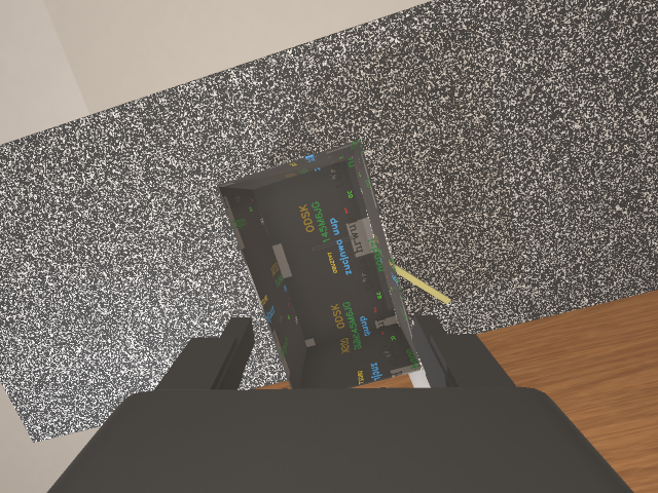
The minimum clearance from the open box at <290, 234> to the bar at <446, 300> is 0.7 cm.
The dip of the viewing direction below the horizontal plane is 80 deg.
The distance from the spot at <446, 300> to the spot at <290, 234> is 27.6 cm.
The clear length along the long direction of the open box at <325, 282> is 28.3 cm.
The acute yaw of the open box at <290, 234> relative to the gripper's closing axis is 74 deg.
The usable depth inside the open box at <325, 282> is 13.0 cm.
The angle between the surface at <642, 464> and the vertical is 0 deg.
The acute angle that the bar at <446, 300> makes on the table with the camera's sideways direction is 32 deg.
